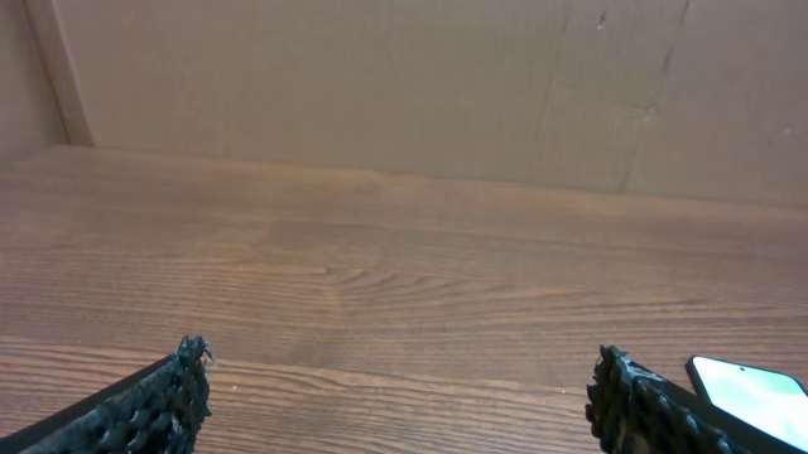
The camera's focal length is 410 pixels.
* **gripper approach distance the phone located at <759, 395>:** 0.141 m
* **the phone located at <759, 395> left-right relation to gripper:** right
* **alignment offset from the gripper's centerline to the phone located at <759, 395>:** right by 0.258 m, then down by 0.167 m
